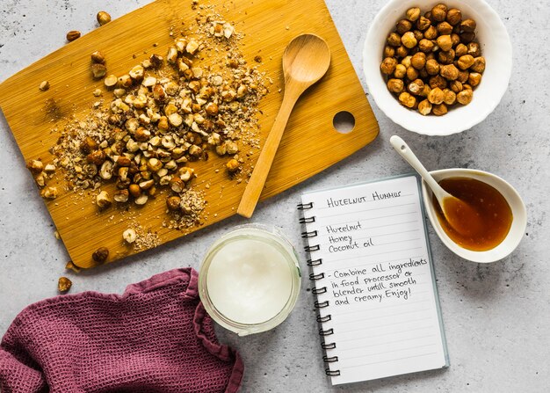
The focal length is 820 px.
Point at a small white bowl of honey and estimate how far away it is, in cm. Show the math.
Pixel: (487, 207)
Edge pixels: (430, 171), (517, 246)
Apparent size = sqrt((517 - 430)^2 + (246 - 171)^2) = 115 px
Real size: about 9.2 cm
Distance = focal length * real size / apparent size = 820 * 9.2 / 115 = 65.6 cm
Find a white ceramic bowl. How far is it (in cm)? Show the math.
Pixel: (503, 191)
Edge pixels: (430, 172), (518, 243)
Apparent size = sqrt((518 - 430)^2 + (243 - 172)^2) = 113 px
Real size: about 9.1 cm
Distance = focal length * real size / apparent size = 820 * 9.1 / 113 = 66.0 cm
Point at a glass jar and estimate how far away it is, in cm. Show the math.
Pixel: (249, 279)
Edge pixels: (234, 331), (266, 226)
Apparent size = sqrt((266 - 234)^2 + (331 - 226)^2) = 110 px
Real size: about 8.6 cm
Distance = focal length * real size / apparent size = 820 * 8.6 / 110 = 64.1 cm
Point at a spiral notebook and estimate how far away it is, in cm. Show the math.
Pixel: (373, 280)
Edge pixels: (359, 184), (389, 375)
Apparent size = sqrt((389 - 359)^2 + (375 - 184)^2) = 193 px
Real size: about 16.1 cm
Distance = focal length * real size / apparent size = 820 * 16.1 / 193 = 68.4 cm
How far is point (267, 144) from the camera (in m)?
0.671
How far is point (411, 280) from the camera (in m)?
0.688
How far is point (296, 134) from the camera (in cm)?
68.1
